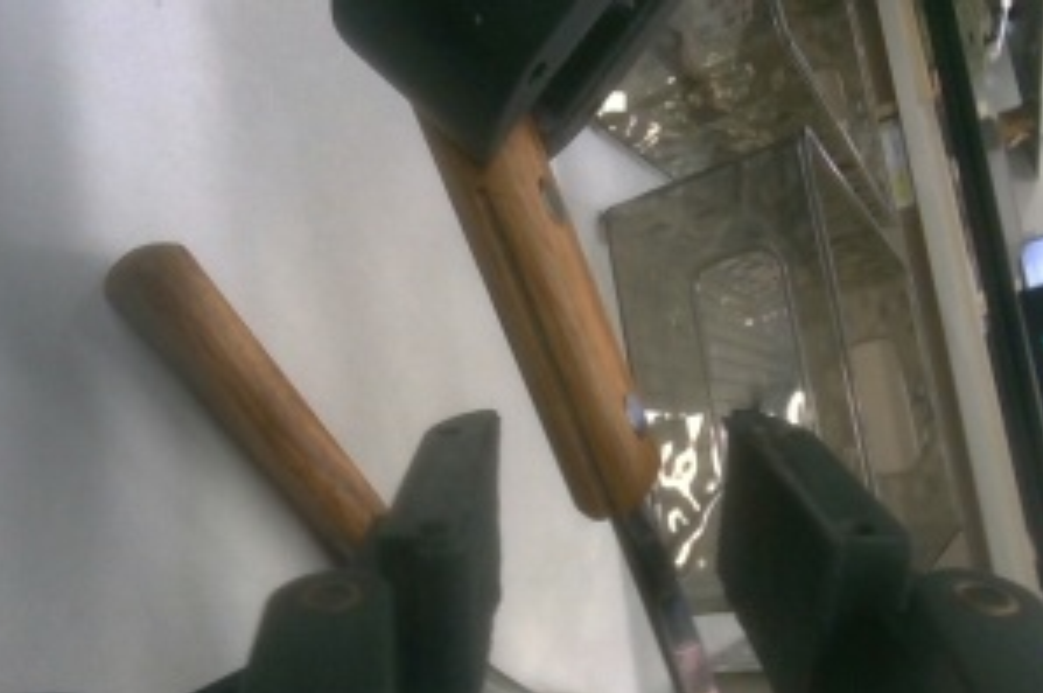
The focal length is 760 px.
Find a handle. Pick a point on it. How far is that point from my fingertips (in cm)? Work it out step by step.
Where the fingertips would meet: at (605, 464), depth ≈ 11.2 cm
Handle: at (162, 292), depth ≈ 11.1 cm
Ahead = object depth − fingertip depth = 11.1 − 11.2 = -0.1 cm
Right of the fingertips ≈ -6.5 cm
Down from the fingertips ≈ -2.5 cm
Distance = √(ahead² + right² + down²) = √((-0.1)² + (-6.5)² + (-2.5)²) = 7.0 cm
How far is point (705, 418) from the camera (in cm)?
25.4
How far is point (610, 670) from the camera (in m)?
0.228
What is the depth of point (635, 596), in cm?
25.0
